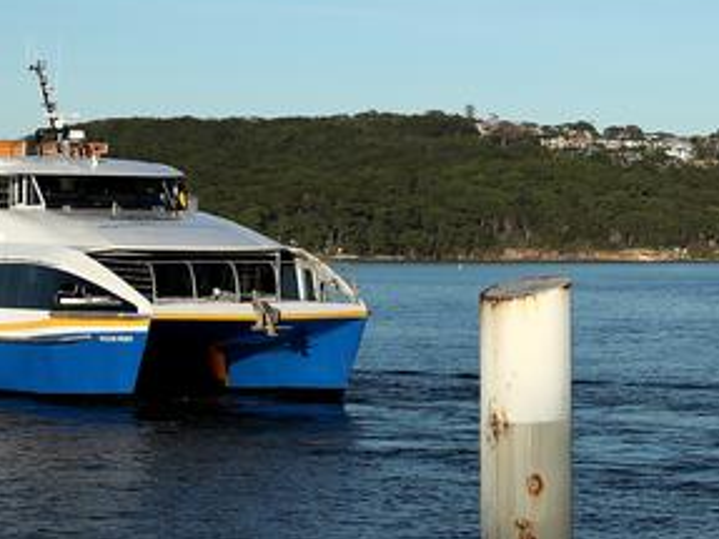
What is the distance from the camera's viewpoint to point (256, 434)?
1503 inches

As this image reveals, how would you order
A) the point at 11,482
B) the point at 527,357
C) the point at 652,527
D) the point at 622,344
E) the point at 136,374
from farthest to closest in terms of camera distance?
the point at 622,344 → the point at 136,374 → the point at 11,482 → the point at 652,527 → the point at 527,357

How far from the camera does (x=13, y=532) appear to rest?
1062 inches

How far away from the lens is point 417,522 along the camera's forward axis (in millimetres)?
27800

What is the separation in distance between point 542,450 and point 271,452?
18.9m

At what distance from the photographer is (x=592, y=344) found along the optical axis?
245 ft

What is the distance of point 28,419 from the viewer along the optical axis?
40.9 metres

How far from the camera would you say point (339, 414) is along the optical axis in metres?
42.0

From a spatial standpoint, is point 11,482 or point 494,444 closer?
point 494,444

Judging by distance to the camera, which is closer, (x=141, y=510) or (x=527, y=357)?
(x=527, y=357)

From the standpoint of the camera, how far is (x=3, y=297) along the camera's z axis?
42.9 meters

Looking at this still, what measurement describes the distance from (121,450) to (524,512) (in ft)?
64.5

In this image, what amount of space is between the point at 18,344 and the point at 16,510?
1392 centimetres

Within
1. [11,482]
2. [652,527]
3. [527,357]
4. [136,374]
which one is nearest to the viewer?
[527,357]

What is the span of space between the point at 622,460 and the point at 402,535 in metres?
9.23

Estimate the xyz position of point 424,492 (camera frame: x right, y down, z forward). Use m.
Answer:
(0.97, 3.33, 30.83)

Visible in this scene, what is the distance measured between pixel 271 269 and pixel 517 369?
25.9 meters

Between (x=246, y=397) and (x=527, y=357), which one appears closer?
(x=527, y=357)

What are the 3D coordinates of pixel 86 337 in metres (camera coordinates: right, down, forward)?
(-5.39, 1.34, 41.07)

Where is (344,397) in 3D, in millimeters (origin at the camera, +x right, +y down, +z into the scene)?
(-322, 2753, 44519)

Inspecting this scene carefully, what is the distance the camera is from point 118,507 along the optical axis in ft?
96.2

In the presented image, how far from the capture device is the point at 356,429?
39.4 m

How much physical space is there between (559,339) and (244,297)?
24874 millimetres
